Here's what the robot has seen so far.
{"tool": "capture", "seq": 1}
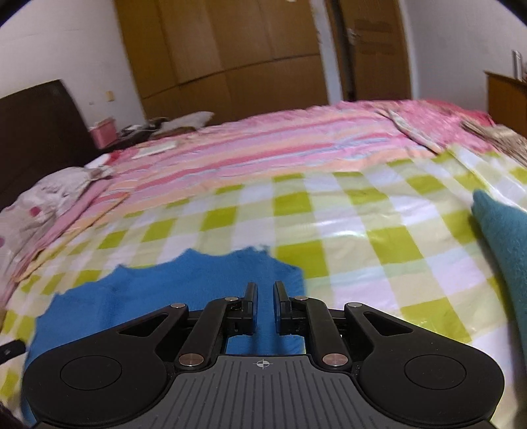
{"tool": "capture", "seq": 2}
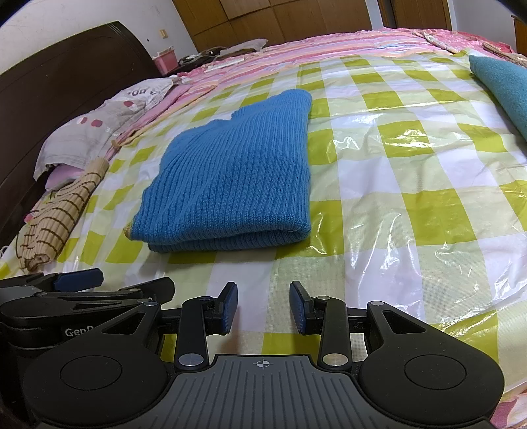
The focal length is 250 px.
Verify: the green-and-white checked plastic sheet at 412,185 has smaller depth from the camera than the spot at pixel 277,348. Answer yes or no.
No.
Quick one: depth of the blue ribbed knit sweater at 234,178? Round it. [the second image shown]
0.2 m.
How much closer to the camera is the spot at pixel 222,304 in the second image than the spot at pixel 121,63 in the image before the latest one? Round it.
1.4 m.
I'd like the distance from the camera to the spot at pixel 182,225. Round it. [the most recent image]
0.2 m.
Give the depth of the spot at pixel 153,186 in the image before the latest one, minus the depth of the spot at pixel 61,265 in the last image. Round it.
0.3 m.
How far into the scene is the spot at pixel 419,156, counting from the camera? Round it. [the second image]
0.2 m.
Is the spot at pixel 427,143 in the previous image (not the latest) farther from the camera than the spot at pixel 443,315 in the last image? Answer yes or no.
Yes.
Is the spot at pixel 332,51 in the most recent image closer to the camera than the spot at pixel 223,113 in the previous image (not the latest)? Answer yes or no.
Yes.
